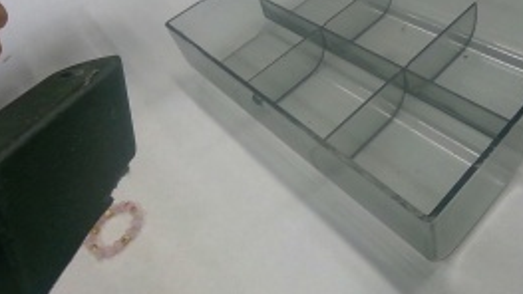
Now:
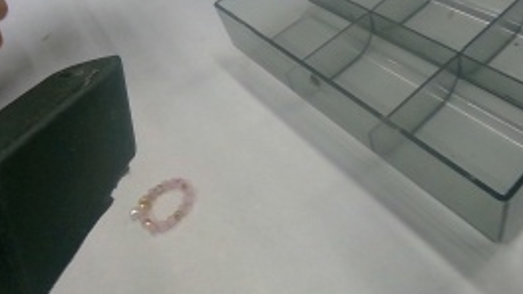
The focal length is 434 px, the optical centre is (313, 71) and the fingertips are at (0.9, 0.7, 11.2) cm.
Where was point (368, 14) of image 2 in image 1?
[319, 31]
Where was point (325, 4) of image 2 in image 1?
[280, 21]
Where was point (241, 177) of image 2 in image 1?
[190, 199]
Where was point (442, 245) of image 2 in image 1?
[383, 264]
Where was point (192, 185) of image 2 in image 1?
[141, 208]
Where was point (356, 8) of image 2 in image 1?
[308, 25]
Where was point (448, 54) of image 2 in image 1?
[393, 70]
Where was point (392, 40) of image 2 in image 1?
[344, 56]
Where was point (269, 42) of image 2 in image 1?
[216, 63]
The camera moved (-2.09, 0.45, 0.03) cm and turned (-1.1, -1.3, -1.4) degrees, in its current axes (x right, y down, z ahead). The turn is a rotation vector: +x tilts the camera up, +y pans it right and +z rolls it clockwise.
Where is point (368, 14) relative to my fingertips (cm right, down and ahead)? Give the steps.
Same point in image 1: (319, 31)
Lens distortion: small
Corrected for the turn = (319, 31) rotated by (1.1, 1.3, 1.4) degrees = (330, 23)
Parallax in x = 330 - 368 = -38 px
Pixels from centre = 330 - 313 = 17 px
Depth = (focal length * move right - pixels from centre * move ahead) / parallax = (434 * (-2.09) - 17 * 0.03) / (-38) = (-907.06 - 0.51) / (-38) = -907.57 / (-38) = 23.9 cm
Right of the camera = (x - centre x) * depth / focal length = (368 - 313) * 23.9 / 434 = 3.0 cm
Down from the camera = (y - centre y) * depth / focal length = (14 - 71) * 23.9 / 434 = -3.1 cm
From the fingertips = (right, down, depth) - fingertips = (3.0, -3.1, 23.9) - (0.9, 0.7, 11.2) = (2.1, -3.8, 12.7) cm
Between the fingers? no
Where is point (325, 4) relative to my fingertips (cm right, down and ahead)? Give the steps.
Same point in image 1: (280, 21)
Lens distortion: small
Corrected for the turn = (280, 21) rotated by (1.1, 1.3, 1.4) degrees = (291, 12)
Parallax in x = 291 - 325 = -34 px
Pixels from centre = 291 - 313 = -22 px
Depth = (focal length * move right - pixels from centre * move ahead) / parallax = (434 * (-2.09) - (-22) * 0.03) / (-34) = (-907.06 - (-0.66)) / (-34) = -906.4 / (-34) = 26.7 cm
Right of the camera = (x - centre x) * depth / focal length = (325 - 313) * 26.7 / 434 = 0.7 cm
Down from the camera = (y - centre y) * depth / focal length = (4 - 71) * 26.7 / 434 = -4.1 cm
From the fingertips = (right, down, depth) - fingertips = (0.7, -4.1, 26.7) - (0.9, 0.7, 11.2) = (-0.2, -4.8, 15.5) cm
Between the fingers? no
